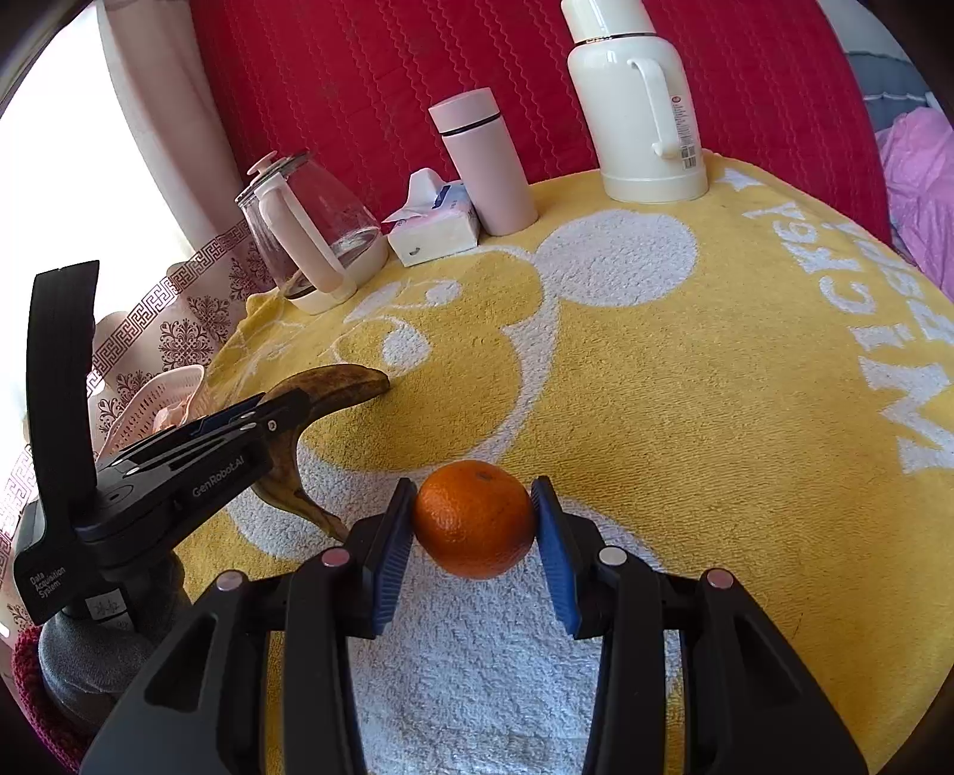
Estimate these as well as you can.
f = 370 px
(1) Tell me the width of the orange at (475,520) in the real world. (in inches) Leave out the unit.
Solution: 1.4
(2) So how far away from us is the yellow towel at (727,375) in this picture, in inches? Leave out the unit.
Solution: 6.0
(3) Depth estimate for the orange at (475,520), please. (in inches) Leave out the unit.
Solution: 3.9
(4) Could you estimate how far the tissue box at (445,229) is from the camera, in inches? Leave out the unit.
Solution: 13.9
